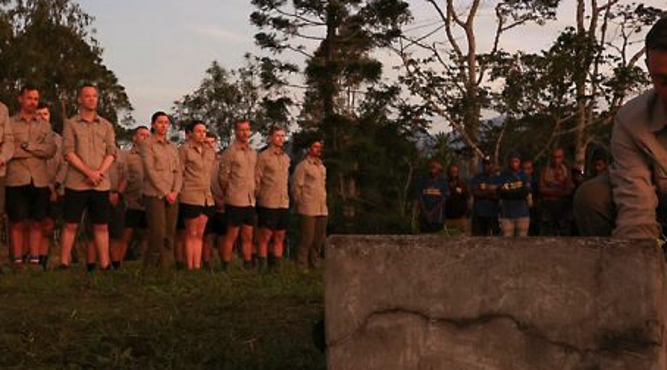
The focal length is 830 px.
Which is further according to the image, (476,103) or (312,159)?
(476,103)

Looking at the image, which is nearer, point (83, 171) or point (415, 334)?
point (415, 334)

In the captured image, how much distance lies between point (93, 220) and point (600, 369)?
24.0 ft

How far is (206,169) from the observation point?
35.0 ft

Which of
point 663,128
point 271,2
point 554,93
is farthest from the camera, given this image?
point 271,2

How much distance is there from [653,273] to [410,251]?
26.5 inches

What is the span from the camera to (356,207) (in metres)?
29.9

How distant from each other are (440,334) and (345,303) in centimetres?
30

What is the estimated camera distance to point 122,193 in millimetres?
11638

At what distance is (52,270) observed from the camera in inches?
333

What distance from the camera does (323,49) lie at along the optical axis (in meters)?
30.9

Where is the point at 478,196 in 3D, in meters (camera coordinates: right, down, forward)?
(2.45, 0.19, 14.08)

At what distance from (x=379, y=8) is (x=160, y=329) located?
91.3 ft

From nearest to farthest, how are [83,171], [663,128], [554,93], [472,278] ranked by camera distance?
[472,278], [663,128], [83,171], [554,93]

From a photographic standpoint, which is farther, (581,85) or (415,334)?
(581,85)

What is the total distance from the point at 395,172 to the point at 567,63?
7.23 meters

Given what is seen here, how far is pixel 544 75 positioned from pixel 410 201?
21.5ft

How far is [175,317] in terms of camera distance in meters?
4.96

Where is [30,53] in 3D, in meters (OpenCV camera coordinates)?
(-12.92, -5.60, 35.21)

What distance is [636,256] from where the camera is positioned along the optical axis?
2.25m

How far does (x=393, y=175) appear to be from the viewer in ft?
98.2

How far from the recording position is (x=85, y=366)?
370 centimetres

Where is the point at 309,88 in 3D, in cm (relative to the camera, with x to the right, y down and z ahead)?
(-87, -346, 2983)
